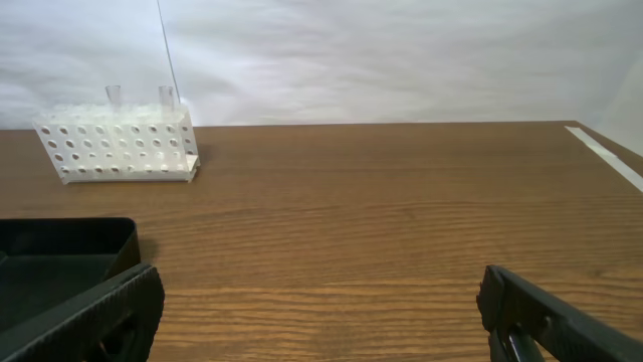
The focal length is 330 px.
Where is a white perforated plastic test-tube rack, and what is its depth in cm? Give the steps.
Position in the image: (128, 144)
Edges: (116, 110), (117, 180)
Apparent size = √((117 - 116)² + (180 - 110)²) = 70 px
True size ≈ 9.7 cm
Distance from the camera = focal length · true size / apparent size = 330 · 9.7 / 70 = 45.7 cm
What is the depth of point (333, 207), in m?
0.410
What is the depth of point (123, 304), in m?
0.081
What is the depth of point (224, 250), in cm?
34.7
